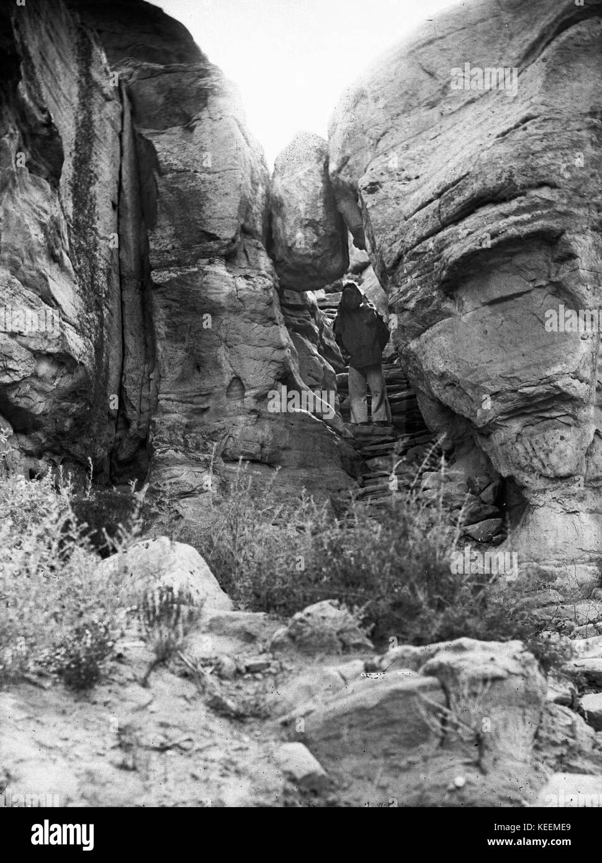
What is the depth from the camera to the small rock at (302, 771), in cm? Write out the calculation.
Edge pixels: (281, 743), (324, 793)
Actual size parallel to the image plane ≈ 34.6 cm
Apparent size = √((324 − 281)² + (793 − 743)²) = 66 px
Focal length ≈ 960 px
Depth = focal length × actual size / apparent size = 960 × 34.6 / 66 = 503.3 cm
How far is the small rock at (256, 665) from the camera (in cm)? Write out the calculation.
Edge pixels: (244, 668), (272, 659)
Actual size parallel to the image plane ≈ 18.4 cm
Apparent size = √((272 − 244)² + (668 − 659)²) = 29 px
Depth = focal length × actual size / apparent size = 960 × 18.4 / 29 = 609.1 cm
